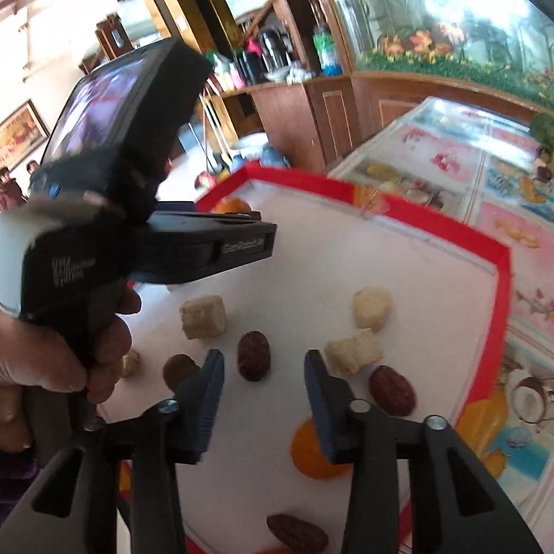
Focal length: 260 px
1. Trading the positions of the brown round fruit located at (253, 345) and the small dark-brown wrinkled fruit located at (393, 393), which of them, the brown round fruit located at (253, 345) or the small dark-brown wrinkled fruit located at (393, 393), moves to the right?
the brown round fruit
2. From the camera's view, is the claim 'the small dark-brown wrinkled fruit located at (393, 393) is not left of the brown round fruit located at (253, 345)' mistaken?
no
